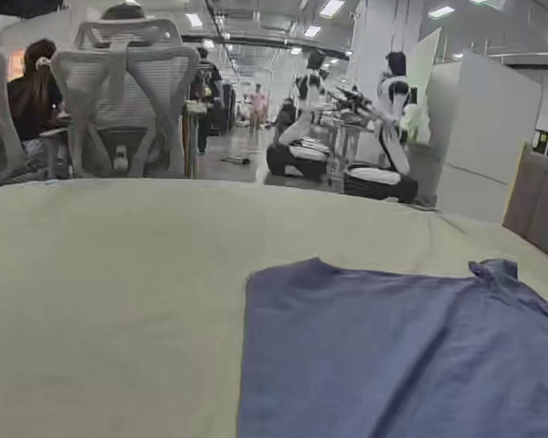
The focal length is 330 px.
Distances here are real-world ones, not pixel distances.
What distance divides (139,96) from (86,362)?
1.03 metres

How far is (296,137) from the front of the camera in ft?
12.95

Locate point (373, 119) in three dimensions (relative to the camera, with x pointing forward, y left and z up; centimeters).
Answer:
(309.1, -94.5, 100.6)

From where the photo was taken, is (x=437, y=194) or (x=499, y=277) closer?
(x=499, y=277)

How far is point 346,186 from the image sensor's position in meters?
3.25

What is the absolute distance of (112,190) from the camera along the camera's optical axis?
2.904ft

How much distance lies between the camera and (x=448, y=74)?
3112 mm

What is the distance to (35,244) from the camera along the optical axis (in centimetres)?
51.1

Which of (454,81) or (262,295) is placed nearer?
(262,295)

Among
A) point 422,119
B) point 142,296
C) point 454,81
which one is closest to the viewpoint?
point 142,296

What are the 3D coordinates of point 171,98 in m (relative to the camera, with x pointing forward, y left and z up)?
(1.118, 0.353, 0.446)

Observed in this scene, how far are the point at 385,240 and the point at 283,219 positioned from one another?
0.24m

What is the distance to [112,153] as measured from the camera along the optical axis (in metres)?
1.16

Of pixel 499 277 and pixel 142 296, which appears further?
pixel 499 277

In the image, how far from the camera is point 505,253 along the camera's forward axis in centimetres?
83.1

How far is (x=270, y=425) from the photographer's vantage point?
23.1 centimetres

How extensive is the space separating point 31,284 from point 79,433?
28.5cm

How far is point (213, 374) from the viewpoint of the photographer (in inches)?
11.05

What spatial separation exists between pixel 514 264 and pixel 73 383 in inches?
32.85

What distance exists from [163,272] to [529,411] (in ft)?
1.69

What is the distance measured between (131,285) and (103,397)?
197mm

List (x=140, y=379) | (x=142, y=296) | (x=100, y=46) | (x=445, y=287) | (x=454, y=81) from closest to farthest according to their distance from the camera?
(x=140, y=379)
(x=142, y=296)
(x=445, y=287)
(x=100, y=46)
(x=454, y=81)

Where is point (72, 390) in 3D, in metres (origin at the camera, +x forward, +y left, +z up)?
(0.233, 0.186, -0.144)
